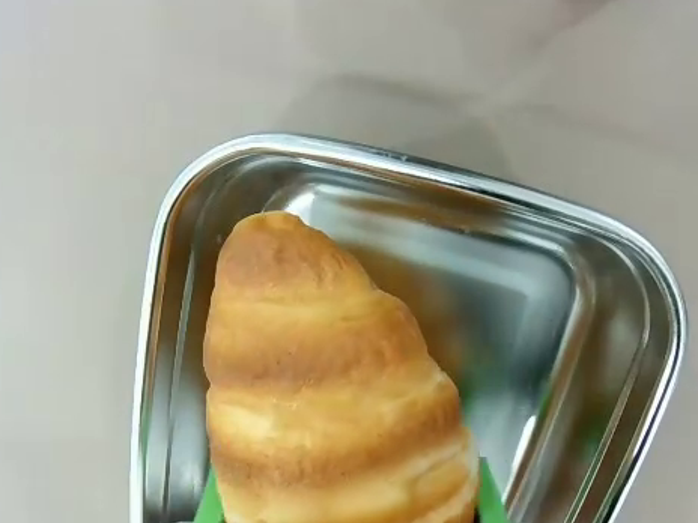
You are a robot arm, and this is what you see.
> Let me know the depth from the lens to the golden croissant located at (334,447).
9.6 centimetres
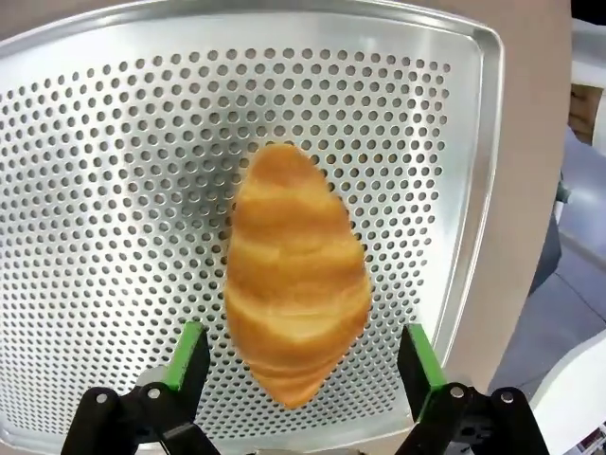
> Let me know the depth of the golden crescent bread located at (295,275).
13.1 centimetres
